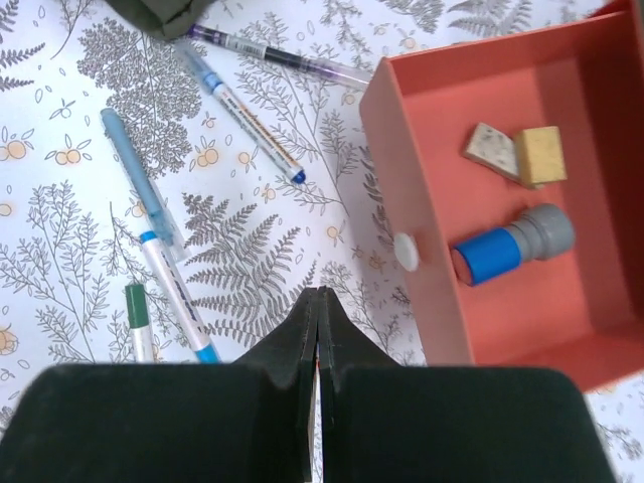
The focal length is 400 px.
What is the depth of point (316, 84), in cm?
31.1
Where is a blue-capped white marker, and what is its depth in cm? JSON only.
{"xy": [164, 269], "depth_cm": 27.9}
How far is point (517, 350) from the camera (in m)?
0.254
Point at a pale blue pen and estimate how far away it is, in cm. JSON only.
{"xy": [197, 67], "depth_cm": 28.8}
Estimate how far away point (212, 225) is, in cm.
29.6
